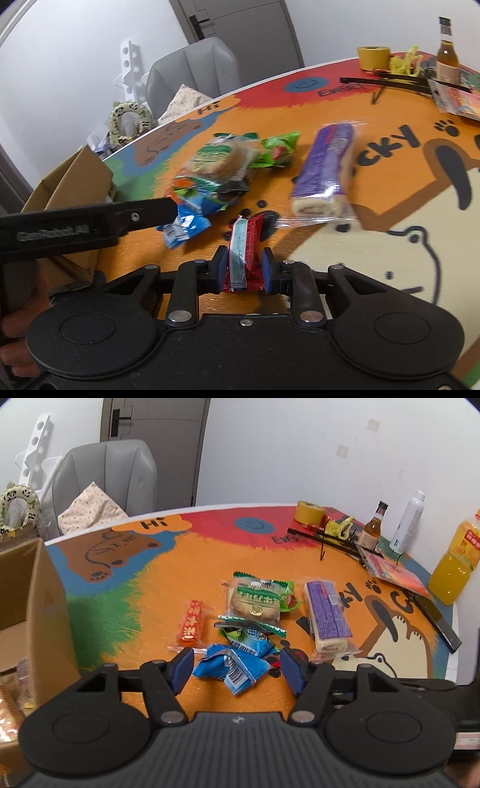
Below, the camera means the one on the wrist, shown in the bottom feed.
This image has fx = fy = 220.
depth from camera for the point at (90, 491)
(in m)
Estimated at 0.707 meters.
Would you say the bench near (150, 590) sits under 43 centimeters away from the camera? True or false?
True
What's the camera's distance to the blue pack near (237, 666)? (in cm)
I'd estimate 19.0 centimeters.
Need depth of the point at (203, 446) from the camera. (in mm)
I'd say 1631 millimeters.
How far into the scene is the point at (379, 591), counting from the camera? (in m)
Around 0.390 meters.
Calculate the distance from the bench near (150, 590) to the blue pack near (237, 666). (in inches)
6.5 inches
